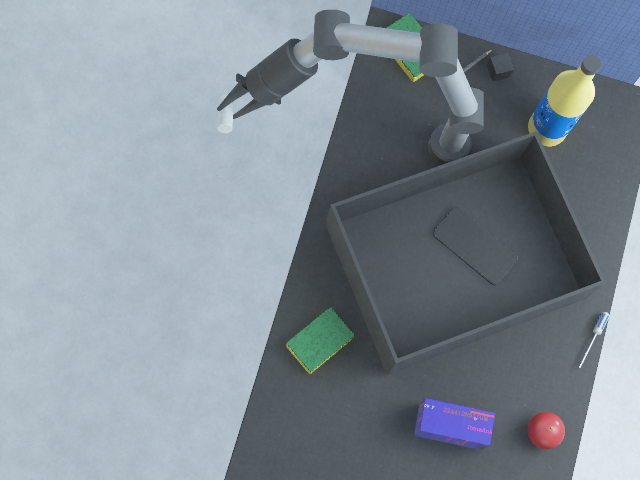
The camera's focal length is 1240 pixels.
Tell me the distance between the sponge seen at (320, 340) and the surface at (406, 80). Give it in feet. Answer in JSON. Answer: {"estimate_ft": 1.8}
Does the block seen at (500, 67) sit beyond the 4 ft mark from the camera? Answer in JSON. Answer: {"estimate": true}
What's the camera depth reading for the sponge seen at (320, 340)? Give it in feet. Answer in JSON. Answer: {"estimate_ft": 7.2}
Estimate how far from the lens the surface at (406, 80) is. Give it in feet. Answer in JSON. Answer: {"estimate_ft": 7.8}
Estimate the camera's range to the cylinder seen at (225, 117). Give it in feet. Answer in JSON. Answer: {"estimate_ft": 7.2}
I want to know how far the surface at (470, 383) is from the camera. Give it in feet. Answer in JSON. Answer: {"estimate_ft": 7.3}
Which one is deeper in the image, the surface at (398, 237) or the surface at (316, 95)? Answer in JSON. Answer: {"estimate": "surface at (316, 95)"}
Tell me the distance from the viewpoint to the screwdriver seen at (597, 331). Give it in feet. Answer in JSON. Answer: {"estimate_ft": 7.4}
